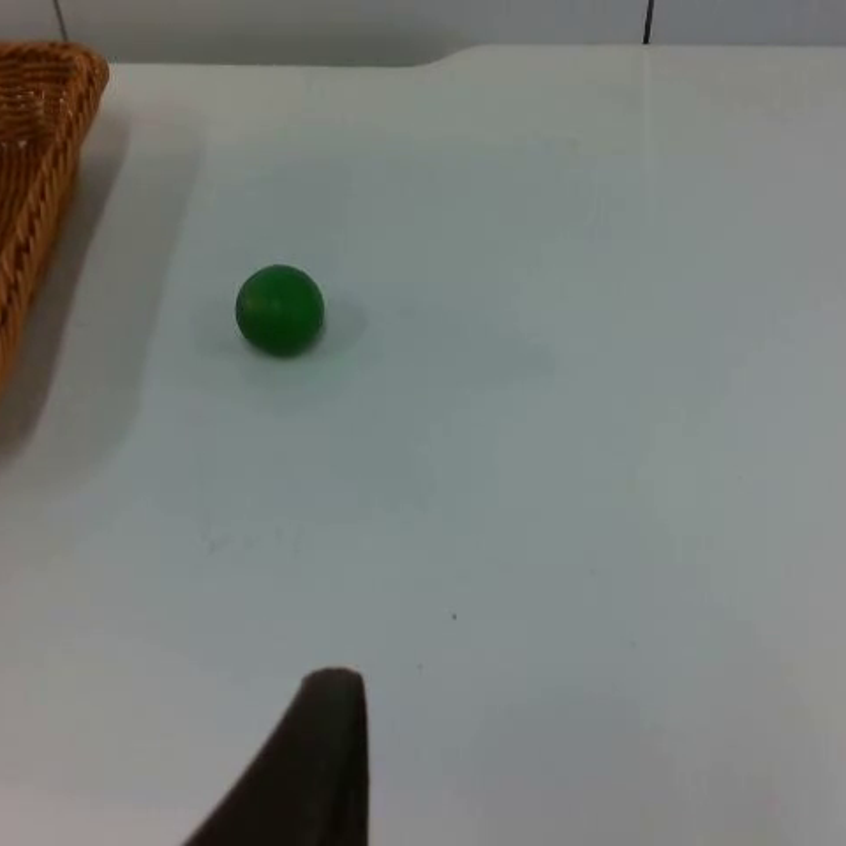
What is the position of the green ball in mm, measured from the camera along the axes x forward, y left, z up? 526, 65, 71
